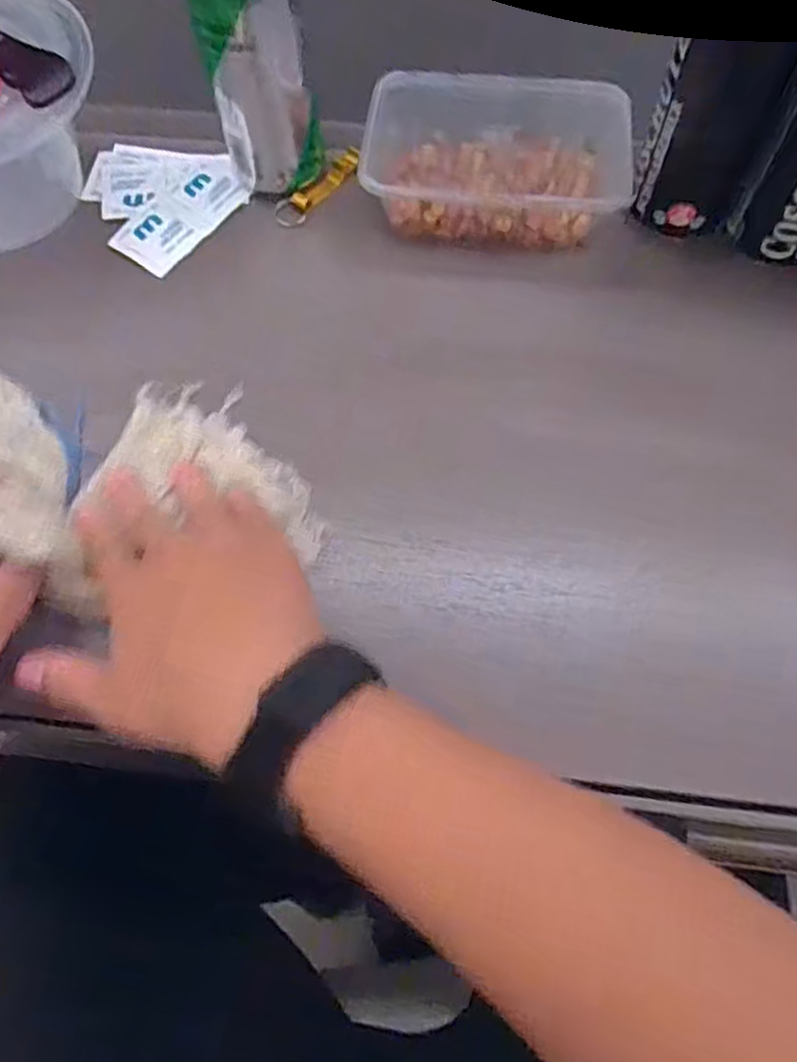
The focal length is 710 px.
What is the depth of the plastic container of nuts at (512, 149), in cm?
48.1
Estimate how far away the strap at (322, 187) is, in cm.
50.4
